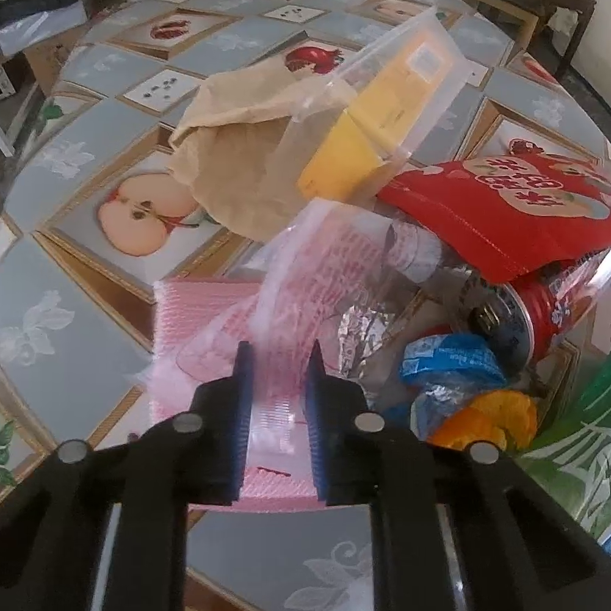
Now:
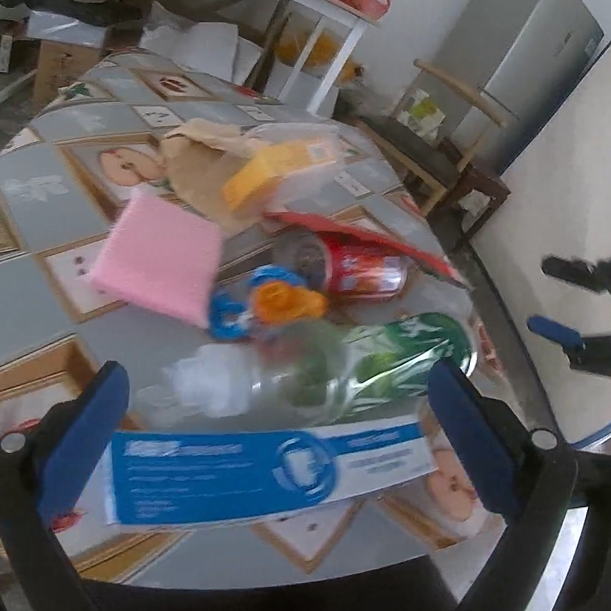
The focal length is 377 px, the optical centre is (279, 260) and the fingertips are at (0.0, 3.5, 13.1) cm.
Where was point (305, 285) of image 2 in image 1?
[499, 373]
